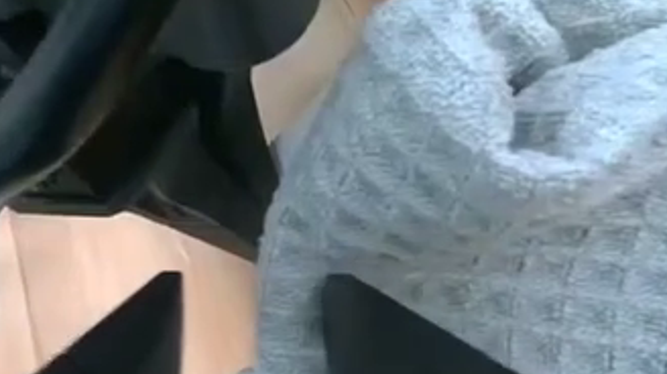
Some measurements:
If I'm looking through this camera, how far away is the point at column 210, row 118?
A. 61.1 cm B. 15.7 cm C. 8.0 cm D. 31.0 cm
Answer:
B
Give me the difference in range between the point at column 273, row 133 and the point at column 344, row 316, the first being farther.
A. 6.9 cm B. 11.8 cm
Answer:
B
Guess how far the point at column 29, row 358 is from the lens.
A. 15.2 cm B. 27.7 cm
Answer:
B
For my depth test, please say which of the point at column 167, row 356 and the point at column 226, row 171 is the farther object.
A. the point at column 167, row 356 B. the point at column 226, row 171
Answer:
B
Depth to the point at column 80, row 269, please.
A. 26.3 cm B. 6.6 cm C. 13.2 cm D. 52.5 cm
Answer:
A
